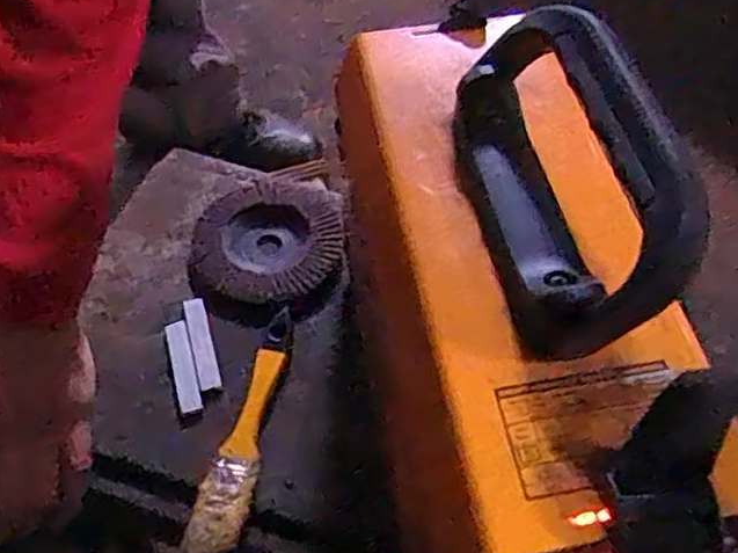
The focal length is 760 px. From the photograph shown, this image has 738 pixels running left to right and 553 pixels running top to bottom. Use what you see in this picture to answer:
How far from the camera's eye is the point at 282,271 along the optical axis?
49.2 centimetres

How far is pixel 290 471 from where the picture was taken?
421 mm

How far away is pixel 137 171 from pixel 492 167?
1.121 ft

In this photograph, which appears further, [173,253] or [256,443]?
[173,253]

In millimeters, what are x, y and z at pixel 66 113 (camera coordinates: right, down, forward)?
(-150, -81, 381)

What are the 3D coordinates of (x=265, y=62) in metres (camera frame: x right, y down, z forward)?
(-0.156, -0.325, 1.151)

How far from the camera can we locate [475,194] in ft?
0.96

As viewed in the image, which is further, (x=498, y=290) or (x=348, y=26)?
(x=348, y=26)

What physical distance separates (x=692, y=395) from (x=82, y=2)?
30.8 cm

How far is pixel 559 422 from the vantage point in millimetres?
240

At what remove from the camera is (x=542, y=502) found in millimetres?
225

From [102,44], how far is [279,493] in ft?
0.81

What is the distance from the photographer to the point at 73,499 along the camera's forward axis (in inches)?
15.97

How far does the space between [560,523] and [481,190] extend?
129 mm

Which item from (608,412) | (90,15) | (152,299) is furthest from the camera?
(152,299)

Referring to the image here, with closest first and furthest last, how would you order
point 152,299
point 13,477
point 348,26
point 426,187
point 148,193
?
1. point 426,187
2. point 13,477
3. point 152,299
4. point 148,193
5. point 348,26

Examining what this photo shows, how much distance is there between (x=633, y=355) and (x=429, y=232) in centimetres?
8.7

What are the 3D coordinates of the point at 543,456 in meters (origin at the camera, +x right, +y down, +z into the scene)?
(0.054, 0.055, 0.233)

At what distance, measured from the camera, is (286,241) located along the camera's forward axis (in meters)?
0.51

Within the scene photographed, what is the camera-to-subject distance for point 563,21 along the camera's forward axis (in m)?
0.28

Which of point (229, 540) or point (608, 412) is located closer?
point (608, 412)

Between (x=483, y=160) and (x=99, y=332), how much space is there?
11.25 inches

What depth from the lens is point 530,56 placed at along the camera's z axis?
0.998 ft
